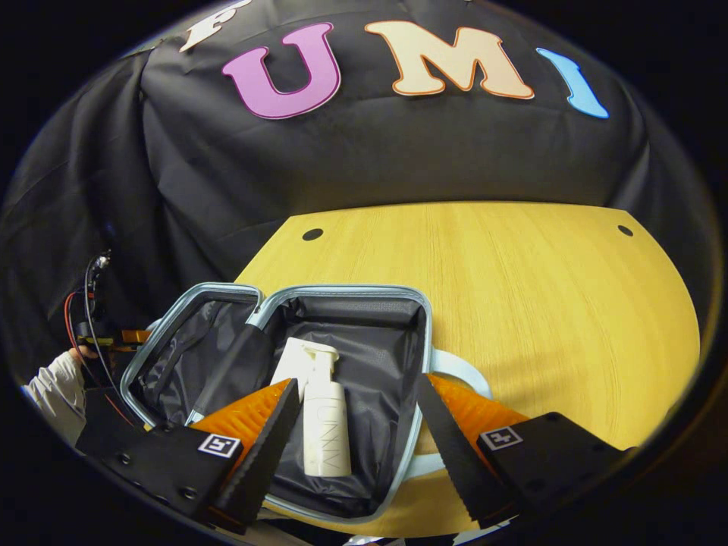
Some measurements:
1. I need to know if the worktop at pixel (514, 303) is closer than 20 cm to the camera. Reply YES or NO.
NO
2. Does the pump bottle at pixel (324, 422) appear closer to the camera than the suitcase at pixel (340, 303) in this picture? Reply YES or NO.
YES
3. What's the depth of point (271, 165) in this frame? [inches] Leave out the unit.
23.1
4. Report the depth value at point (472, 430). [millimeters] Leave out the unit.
76
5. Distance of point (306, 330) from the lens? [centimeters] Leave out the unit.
34.9
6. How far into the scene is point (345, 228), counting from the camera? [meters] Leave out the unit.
0.604
